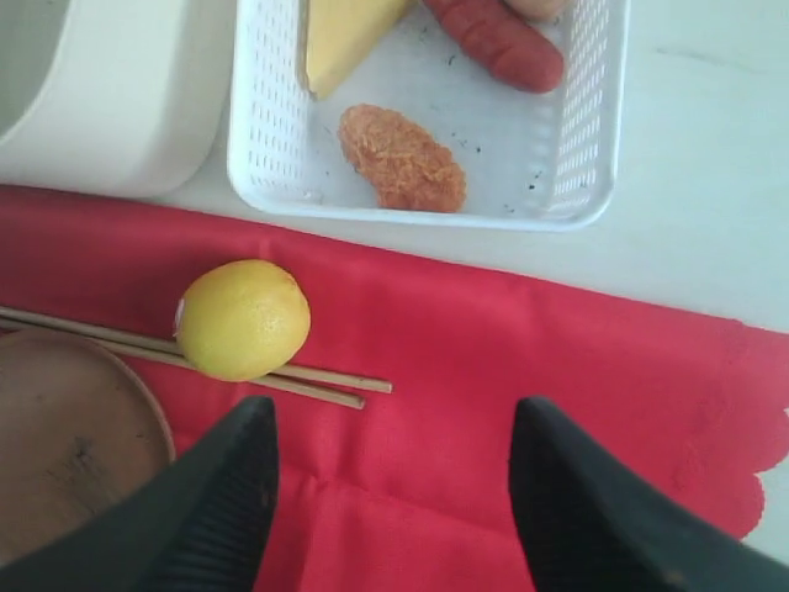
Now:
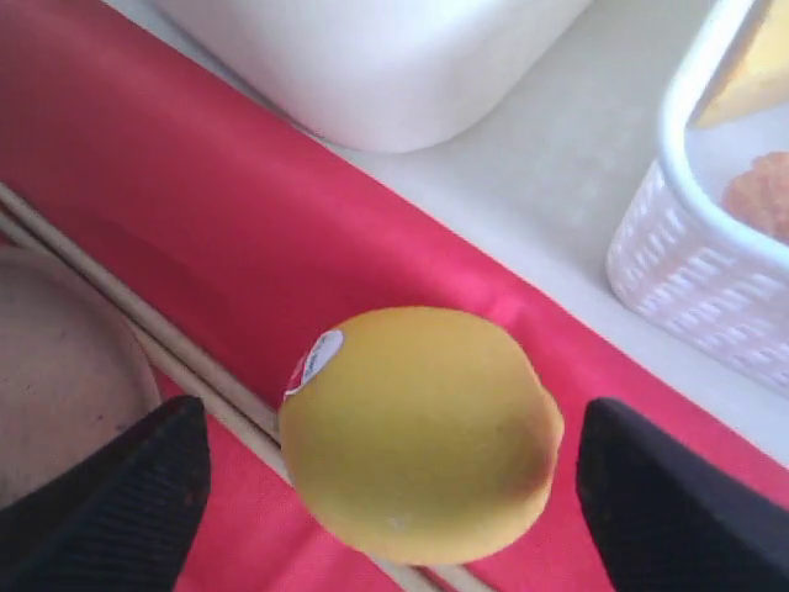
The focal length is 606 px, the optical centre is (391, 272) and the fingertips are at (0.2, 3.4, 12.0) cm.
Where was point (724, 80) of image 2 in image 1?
[306, 78]
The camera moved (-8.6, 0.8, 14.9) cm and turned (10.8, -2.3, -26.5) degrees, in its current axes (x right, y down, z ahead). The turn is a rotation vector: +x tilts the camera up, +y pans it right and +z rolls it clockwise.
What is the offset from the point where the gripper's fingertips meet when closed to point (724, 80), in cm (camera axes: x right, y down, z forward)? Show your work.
In image 1: (306, 78)
Lens distortion: small
Corrected for the turn = (306, 78) rotated by (-10.8, 2.3, 26.5) degrees = (399, 184)
Disparity in x = 399 - 724 = -325 px
Pixels from centre = 399 - 391 = 8 px
Depth = (focal length * move right - pixels from centre * move ahead) / disparity = (606 * (-8.6) - 8 * 14.9) / (-325) = (-5211.6 - 119.2) / (-325) = -5330.8 / (-325) = 16.4 cm
Right of the camera = (x - centre x) * depth / focal length = (724 - 391) * 16.4 / 606 = 9.0 cm
Down from the camera = (y - centre y) * depth / focal length = (80 - 272) * 16.4 / 606 = -5.2 cm
From the fingertips = (right, down, depth) - fingertips = (9.0, -5.2, 16.4) - (0.2, 3.4, 12.0) = (8.8, -8.6, 4.4) cm
Would the fingertips close on that exact spot? no
